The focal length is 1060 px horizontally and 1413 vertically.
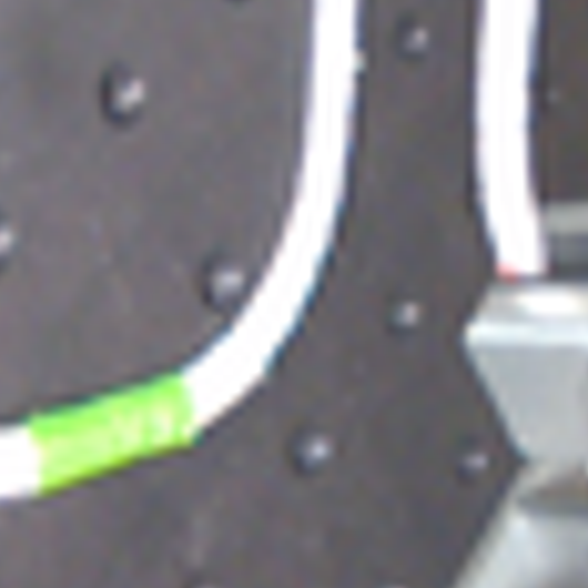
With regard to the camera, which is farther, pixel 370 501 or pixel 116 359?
pixel 370 501

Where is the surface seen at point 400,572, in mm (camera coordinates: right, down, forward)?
(17, 34, 169)

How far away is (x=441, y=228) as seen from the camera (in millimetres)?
176

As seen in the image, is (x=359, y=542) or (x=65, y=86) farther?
(x=359, y=542)

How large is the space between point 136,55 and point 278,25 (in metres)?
0.024

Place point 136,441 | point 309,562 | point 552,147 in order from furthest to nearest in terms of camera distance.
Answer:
point 552,147 > point 309,562 > point 136,441

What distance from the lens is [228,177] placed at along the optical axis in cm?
15.2

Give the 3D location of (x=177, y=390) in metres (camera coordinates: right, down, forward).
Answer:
(-0.015, 0.010, 0.140)

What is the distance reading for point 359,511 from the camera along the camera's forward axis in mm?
164

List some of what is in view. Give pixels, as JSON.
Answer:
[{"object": "green band", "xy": [116, 441]}]

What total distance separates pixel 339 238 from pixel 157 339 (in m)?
0.034

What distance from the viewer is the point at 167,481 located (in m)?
0.144

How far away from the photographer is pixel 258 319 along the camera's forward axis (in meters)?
0.148

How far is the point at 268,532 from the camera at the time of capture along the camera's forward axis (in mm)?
154

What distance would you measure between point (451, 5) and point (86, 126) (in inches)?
2.79

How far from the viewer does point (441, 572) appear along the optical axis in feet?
0.569

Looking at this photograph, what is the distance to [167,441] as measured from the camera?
0.457 feet
